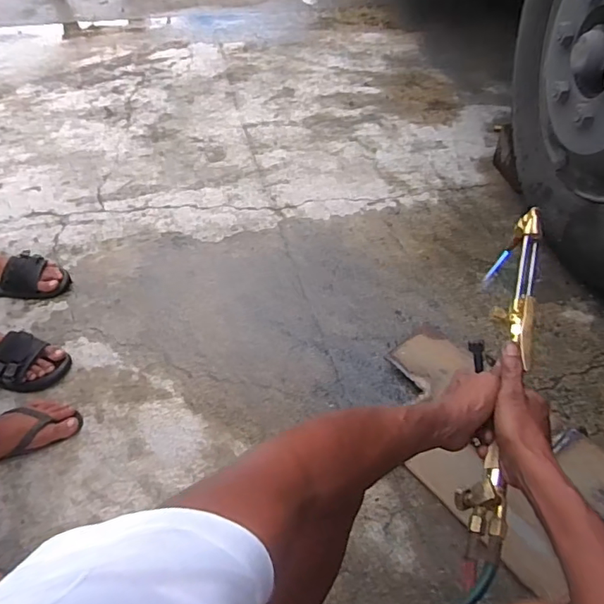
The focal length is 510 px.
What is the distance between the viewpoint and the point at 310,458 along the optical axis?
0.349m

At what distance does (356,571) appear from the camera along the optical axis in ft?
2.419

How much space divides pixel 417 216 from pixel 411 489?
0.768m

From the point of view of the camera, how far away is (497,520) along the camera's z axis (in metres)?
0.499

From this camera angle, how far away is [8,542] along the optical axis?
82.0 cm

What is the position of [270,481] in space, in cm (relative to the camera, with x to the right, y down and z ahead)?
(-2.0, 11.2, 31.6)

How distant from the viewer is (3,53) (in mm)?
2274

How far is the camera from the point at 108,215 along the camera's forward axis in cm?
144.5

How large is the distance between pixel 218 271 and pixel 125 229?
0.337 m

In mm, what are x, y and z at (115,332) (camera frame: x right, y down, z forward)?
(-412, 68, 1137)

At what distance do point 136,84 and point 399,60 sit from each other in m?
1.050

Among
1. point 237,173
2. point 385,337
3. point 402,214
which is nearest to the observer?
point 385,337

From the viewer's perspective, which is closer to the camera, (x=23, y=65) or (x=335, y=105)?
(x=335, y=105)

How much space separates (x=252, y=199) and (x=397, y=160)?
468 millimetres

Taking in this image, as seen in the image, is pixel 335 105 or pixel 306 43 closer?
pixel 335 105

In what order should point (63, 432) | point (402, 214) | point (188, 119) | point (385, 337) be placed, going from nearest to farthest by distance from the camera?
point (63, 432) → point (385, 337) → point (402, 214) → point (188, 119)

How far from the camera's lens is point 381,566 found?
740 millimetres

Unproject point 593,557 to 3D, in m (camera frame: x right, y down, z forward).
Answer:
(0.228, 0.200, 0.388)

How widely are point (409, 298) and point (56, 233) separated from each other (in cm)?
95.1

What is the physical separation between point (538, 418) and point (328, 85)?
1739 millimetres

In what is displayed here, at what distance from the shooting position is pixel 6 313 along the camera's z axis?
3.900 ft

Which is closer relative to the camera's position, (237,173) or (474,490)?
(474,490)

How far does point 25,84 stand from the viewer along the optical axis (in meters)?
2.075
